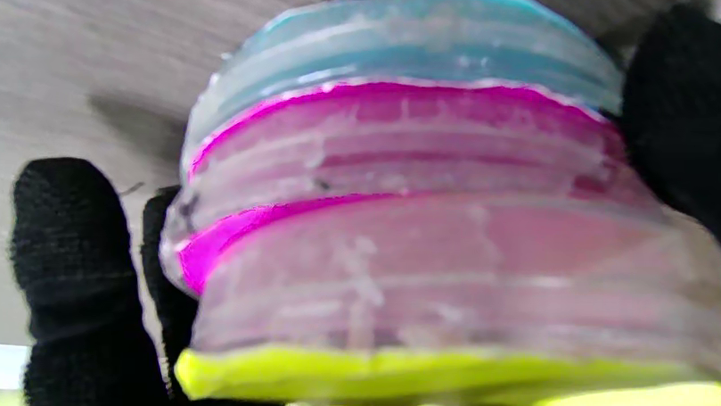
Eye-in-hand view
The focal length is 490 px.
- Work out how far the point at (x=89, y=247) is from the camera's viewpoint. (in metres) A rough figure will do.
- 0.09 metres
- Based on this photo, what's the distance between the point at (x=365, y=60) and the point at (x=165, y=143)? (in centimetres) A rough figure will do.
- 6 centimetres
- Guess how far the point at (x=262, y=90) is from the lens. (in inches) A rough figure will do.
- 3 inches
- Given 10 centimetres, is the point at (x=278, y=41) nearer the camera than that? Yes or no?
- yes
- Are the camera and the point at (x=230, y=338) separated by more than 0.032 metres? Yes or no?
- yes
